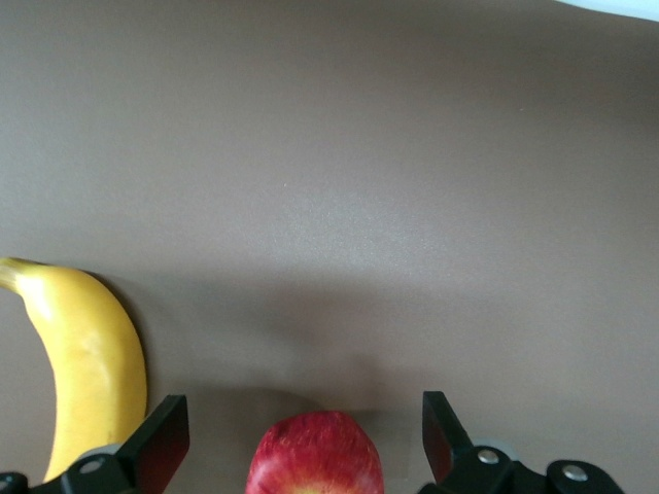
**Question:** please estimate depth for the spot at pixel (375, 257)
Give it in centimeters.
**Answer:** 23 centimeters

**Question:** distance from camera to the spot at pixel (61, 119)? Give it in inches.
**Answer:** 9 inches

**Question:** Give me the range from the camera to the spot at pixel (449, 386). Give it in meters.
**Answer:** 0.23 meters

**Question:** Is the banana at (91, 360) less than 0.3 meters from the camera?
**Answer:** Yes

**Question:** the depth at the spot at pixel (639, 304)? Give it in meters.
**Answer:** 0.23 meters

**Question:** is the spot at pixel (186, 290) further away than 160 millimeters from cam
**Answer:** Yes

